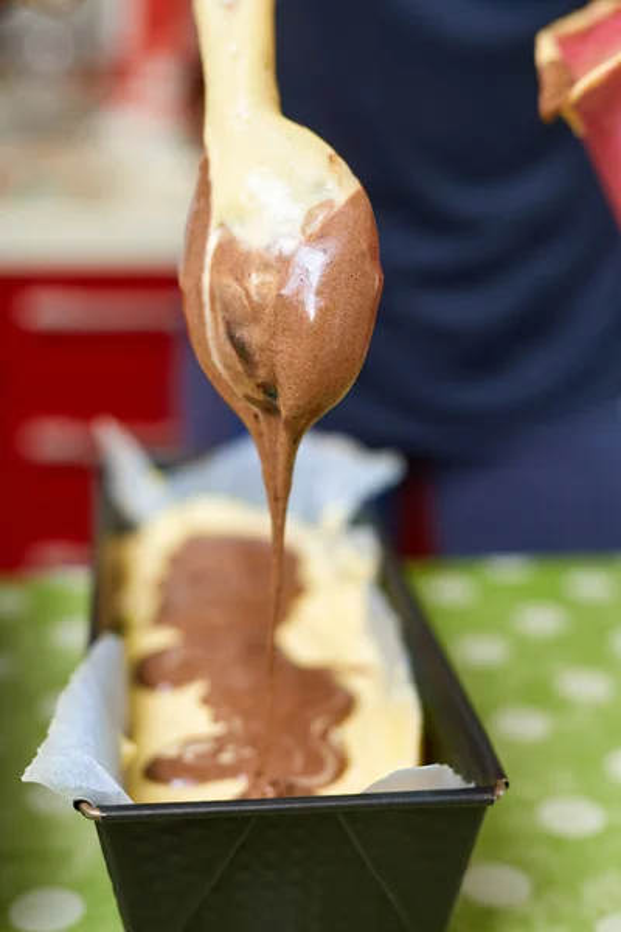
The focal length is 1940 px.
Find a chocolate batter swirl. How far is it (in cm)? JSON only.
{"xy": [238, 674], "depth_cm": 60.8}
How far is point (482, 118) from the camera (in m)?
0.828
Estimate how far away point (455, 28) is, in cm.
79.8
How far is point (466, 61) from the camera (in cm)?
81.2
